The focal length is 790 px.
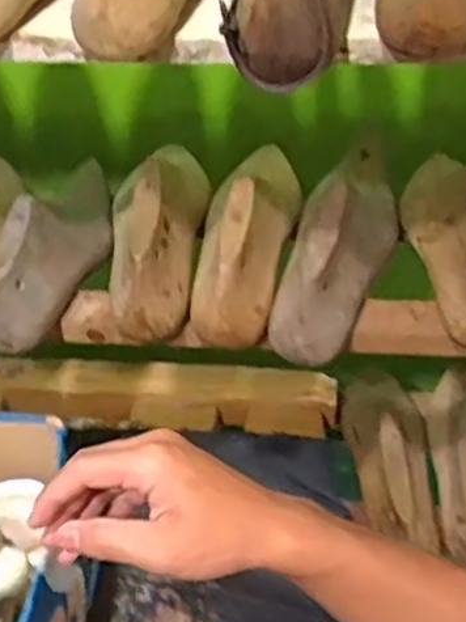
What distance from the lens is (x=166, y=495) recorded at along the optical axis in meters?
0.414

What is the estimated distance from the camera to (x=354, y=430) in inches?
30.27

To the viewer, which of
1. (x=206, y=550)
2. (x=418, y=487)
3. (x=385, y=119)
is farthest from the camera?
(x=385, y=119)

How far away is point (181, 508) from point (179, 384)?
0.412 meters

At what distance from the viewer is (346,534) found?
0.433 m

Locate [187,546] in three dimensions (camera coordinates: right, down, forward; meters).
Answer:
(-0.023, 0.123, 0.411)

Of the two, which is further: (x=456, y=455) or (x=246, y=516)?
(x=456, y=455)

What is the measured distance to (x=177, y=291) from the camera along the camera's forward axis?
1.869ft

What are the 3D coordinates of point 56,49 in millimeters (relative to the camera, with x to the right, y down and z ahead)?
(-103, -154, 473)

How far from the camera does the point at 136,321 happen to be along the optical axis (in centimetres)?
54.9

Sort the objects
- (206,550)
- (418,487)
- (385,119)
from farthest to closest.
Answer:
(385,119), (418,487), (206,550)

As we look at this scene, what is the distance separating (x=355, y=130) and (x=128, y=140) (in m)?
0.258

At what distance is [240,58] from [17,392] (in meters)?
0.544

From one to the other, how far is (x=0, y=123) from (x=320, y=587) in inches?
27.55

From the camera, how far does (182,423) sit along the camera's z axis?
0.801m

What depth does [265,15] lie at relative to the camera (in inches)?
15.52

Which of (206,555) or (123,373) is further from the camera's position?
(123,373)

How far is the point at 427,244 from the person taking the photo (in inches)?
23.67

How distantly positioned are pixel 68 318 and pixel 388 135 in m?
0.417

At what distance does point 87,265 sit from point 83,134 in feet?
1.172

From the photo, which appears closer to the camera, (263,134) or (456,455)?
(456,455)

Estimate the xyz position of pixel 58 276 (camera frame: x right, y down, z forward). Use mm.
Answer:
(-127, -25, 581)

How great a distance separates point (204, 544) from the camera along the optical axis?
41.2cm
